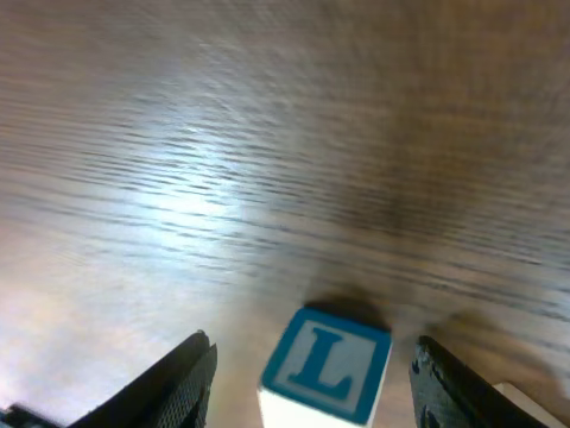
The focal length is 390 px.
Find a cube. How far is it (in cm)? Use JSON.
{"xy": [320, 386], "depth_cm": 9.6}
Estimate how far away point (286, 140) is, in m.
0.087
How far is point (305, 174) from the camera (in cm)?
9.0
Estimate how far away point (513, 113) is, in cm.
6.6
